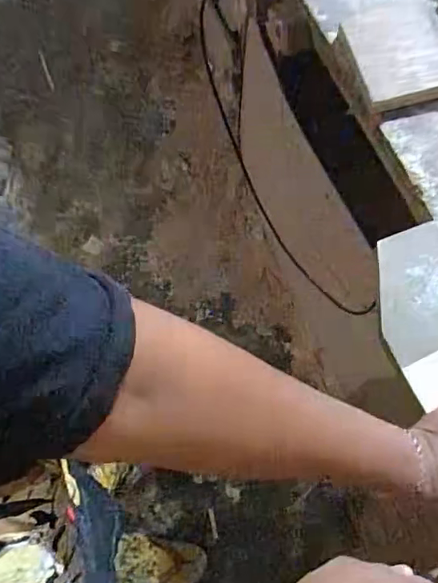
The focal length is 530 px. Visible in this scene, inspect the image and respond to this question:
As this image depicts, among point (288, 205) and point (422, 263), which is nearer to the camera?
point (422, 263)

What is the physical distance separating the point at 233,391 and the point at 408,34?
47.7 centimetres

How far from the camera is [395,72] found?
534 millimetres

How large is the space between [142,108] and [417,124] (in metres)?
1.158

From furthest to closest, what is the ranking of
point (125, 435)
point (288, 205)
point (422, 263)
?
point (288, 205)
point (422, 263)
point (125, 435)

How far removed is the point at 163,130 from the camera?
154.2 centimetres

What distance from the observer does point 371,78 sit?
0.532 metres

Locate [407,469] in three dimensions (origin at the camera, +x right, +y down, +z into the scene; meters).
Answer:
(0.113, 0.107, 0.297)

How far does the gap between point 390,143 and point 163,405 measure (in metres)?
0.394

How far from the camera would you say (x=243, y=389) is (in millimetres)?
260

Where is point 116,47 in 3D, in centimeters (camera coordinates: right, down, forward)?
(-25.7, -64.4, 151.3)

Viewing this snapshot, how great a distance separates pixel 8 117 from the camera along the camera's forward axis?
167.4 cm

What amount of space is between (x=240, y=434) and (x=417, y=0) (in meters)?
0.544

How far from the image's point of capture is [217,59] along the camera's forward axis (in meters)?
1.300

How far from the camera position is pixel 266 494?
1140mm

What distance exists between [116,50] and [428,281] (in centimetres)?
131.3

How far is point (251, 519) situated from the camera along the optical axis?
1.131m

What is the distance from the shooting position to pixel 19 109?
1.656 m

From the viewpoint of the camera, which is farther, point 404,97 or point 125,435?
point 404,97

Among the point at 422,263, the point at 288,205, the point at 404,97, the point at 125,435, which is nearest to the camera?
the point at 125,435

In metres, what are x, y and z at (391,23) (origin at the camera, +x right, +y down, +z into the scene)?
(0.189, -0.286, 0.565)

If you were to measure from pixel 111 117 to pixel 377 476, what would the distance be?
1.508m
